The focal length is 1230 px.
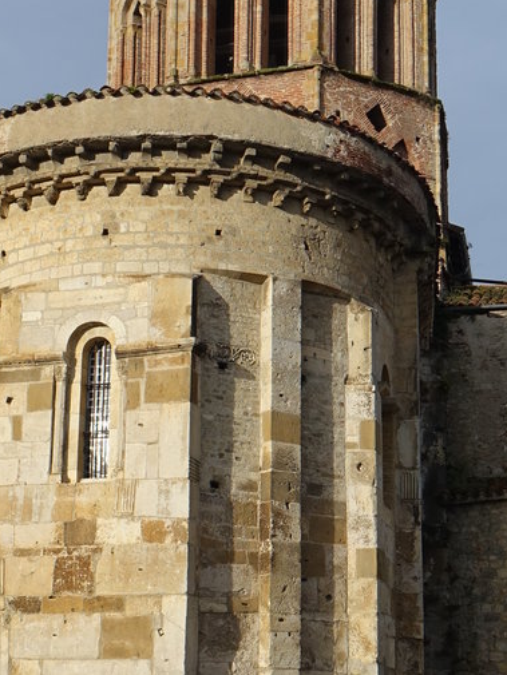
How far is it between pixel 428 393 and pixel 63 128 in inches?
392

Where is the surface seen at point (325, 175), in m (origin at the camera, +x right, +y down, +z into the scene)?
(0.90, -2.02, 15.61)

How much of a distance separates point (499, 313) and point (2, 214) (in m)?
10.8

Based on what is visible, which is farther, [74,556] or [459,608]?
[459,608]

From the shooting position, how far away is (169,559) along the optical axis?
44.5ft

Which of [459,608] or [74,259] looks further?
[459,608]

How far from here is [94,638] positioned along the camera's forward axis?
44.4 feet

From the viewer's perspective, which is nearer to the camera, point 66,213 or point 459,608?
point 66,213

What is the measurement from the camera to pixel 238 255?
1501cm

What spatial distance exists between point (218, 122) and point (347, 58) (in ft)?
41.3

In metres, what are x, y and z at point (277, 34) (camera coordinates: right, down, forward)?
(0.51, -6.58, 27.31)

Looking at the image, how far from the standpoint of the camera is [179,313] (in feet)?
47.5

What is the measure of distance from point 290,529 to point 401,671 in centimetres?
312

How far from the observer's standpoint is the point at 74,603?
1372 cm

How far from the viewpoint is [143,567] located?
13.6 meters

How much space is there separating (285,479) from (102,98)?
5081 millimetres

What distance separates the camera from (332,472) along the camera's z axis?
15.1 metres

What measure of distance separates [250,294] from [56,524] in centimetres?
365

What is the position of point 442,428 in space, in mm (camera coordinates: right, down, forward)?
(3434, 1665, 22405)

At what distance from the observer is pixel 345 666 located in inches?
572

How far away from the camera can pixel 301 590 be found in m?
14.3
